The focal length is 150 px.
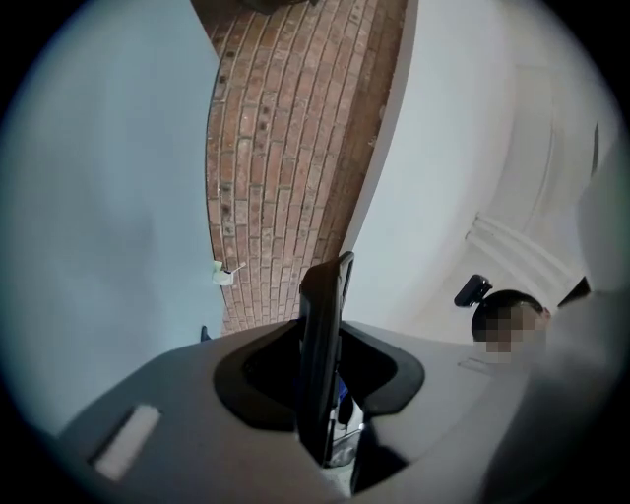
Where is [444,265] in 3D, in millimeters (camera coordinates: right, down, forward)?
(1285, 152, 1193)

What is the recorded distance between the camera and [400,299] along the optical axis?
4.057 feet

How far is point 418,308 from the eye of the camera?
1611 mm

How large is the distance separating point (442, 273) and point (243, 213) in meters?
1.847

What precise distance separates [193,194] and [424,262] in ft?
4.760

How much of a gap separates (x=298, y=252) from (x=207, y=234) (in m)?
0.467

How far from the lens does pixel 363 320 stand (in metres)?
1.232

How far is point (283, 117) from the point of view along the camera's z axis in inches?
17.51

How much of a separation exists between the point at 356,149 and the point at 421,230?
617 mm

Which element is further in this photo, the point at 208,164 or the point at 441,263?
the point at 441,263

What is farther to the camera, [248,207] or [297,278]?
[297,278]

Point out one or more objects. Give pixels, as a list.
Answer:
- calculator (321,344)

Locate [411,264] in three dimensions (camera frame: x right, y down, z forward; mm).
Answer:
(705, 104, 963)

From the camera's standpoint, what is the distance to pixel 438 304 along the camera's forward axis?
1.494 m

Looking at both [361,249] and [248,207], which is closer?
[248,207]

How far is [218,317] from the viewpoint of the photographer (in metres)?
0.694

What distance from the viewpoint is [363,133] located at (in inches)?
21.65

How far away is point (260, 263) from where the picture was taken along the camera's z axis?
0.782 m
